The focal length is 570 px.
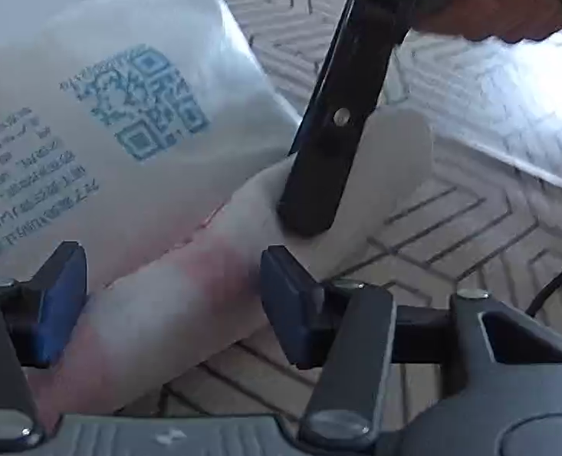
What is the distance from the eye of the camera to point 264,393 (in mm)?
180

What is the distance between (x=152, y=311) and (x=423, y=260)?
0.397 feet

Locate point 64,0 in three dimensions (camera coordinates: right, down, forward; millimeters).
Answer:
(-131, -138, 311)

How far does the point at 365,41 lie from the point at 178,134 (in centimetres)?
7.8

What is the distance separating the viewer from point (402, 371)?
0.631 ft

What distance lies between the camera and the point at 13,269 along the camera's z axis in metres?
0.172

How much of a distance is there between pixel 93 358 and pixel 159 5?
0.164 meters

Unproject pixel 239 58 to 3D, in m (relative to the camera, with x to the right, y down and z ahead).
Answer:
(-0.017, -0.072, 0.237)

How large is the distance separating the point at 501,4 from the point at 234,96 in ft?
0.413

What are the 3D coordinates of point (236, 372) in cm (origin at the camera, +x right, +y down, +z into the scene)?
(-1.3, 4.7, 18.4)

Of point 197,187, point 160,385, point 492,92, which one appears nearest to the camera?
point 160,385

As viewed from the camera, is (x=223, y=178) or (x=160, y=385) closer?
(x=160, y=385)

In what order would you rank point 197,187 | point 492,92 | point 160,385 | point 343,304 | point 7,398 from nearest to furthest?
point 7,398
point 343,304
point 160,385
point 197,187
point 492,92

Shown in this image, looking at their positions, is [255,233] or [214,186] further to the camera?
[214,186]

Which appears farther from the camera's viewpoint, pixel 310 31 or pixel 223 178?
pixel 310 31

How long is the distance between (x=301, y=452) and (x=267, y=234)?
122 mm

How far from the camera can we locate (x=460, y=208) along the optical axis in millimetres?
256

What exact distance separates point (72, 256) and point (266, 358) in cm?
8.1

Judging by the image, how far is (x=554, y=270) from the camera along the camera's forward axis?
0.236 meters

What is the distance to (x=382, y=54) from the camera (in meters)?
0.174

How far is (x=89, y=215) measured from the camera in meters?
0.185

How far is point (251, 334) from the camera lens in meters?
0.195

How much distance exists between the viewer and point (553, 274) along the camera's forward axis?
0.768 ft
